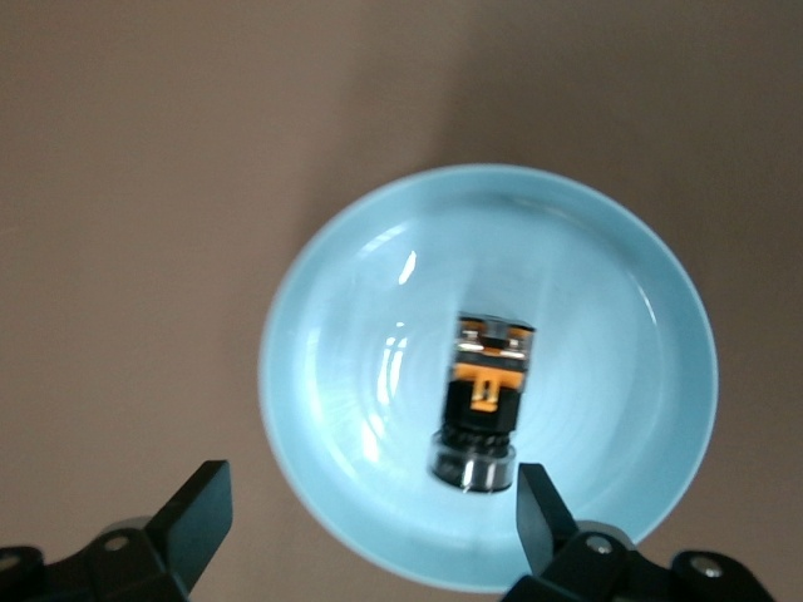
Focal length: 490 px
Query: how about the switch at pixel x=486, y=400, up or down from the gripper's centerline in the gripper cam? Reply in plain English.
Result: Up, in the camera frame.
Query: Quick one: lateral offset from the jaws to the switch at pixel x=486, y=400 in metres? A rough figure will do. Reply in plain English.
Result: 0.04m to the right.
